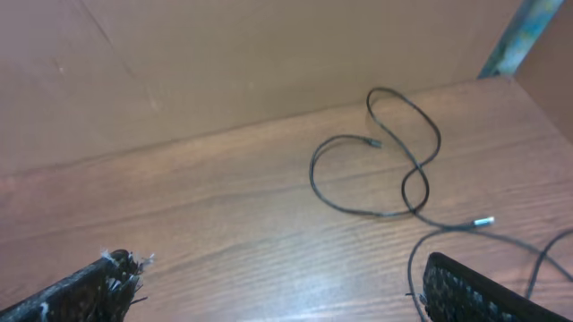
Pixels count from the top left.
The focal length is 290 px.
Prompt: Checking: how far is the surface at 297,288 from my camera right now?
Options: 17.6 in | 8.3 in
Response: 17.6 in

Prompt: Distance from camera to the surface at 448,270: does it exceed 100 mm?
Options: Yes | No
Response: No

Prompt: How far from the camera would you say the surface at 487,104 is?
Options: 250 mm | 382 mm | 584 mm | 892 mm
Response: 584 mm

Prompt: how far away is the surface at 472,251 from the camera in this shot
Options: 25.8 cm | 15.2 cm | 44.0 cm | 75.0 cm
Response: 44.0 cm

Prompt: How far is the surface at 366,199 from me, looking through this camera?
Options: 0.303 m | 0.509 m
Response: 0.509 m

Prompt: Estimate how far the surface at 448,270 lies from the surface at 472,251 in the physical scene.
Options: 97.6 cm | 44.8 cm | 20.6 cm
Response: 44.8 cm

